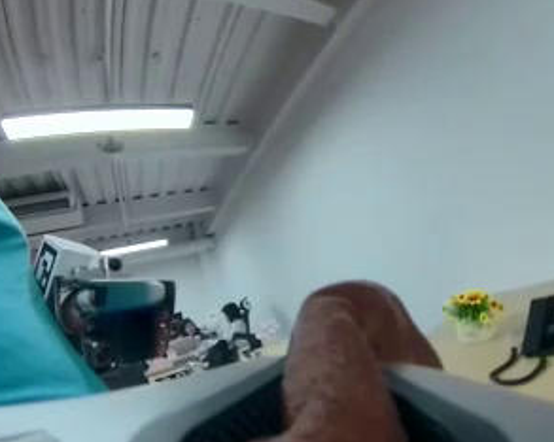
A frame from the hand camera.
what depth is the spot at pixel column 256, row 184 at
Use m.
approx. 3.326 m
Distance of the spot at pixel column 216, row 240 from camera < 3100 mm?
nope
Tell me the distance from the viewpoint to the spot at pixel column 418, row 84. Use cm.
approx. 133.3 cm
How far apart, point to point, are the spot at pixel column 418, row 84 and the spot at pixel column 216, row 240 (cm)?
approx. 447.1 cm
